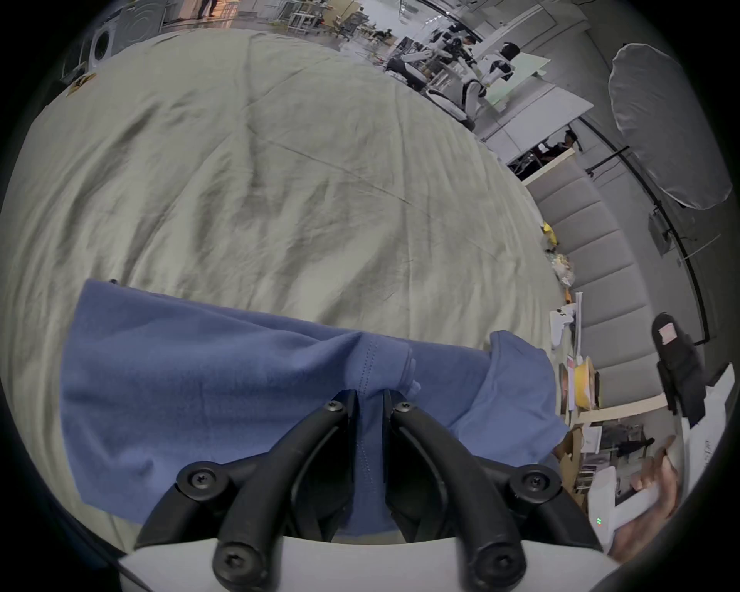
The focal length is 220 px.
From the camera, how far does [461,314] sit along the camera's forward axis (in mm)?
220

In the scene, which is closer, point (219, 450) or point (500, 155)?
point (219, 450)

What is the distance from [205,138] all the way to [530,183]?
1.33m

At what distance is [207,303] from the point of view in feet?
0.34

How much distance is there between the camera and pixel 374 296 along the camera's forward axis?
0.17 metres

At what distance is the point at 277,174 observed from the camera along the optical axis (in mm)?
156

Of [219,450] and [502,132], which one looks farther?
[502,132]

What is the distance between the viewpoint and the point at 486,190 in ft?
1.42

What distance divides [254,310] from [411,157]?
0.31 metres

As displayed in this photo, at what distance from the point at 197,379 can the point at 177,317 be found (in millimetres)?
34

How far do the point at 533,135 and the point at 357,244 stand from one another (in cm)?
306.7

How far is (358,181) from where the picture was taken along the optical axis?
203mm

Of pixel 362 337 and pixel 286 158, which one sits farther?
pixel 286 158

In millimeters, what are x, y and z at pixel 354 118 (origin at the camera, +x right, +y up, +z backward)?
(-24, 260, -251)

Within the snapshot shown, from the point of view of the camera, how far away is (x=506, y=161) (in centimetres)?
199.6

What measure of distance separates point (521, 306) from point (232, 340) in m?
0.41

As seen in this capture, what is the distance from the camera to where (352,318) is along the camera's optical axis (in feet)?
0.49

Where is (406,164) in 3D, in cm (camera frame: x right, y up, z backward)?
(5.0, 18.5, -26.8)

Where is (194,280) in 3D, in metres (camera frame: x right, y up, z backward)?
(-0.104, 0.010, -0.103)

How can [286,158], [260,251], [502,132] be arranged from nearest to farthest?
[260,251]
[286,158]
[502,132]

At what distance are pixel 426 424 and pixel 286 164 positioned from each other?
0.700 ft

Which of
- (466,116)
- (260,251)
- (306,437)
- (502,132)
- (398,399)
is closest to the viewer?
(306,437)

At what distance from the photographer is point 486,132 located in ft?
8.09
